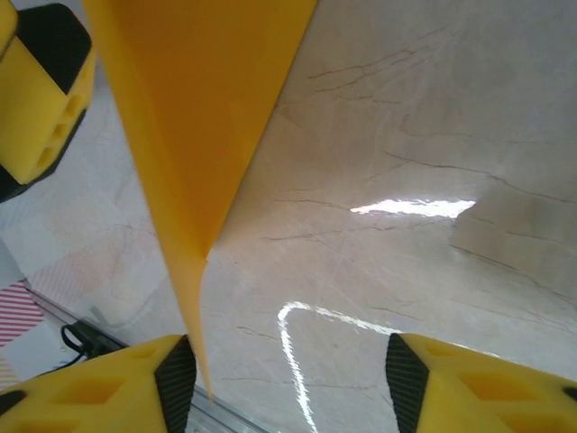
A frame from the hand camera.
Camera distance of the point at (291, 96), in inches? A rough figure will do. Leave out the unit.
4
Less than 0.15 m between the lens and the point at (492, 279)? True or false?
True.
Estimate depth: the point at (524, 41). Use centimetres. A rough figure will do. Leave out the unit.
7
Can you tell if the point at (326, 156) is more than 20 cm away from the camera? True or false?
False.
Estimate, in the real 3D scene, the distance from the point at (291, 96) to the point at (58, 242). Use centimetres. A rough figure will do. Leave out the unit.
34
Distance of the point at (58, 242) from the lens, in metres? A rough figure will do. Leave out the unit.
0.35
